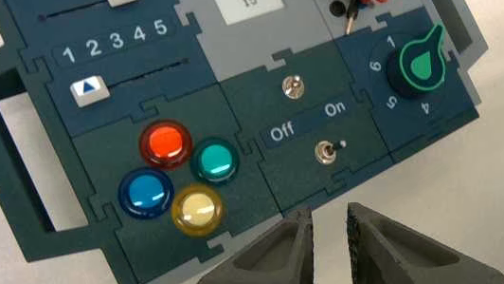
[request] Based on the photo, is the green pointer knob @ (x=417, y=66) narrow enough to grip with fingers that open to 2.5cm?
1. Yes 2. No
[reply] 2
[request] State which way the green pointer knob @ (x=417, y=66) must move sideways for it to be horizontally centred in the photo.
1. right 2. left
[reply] 2
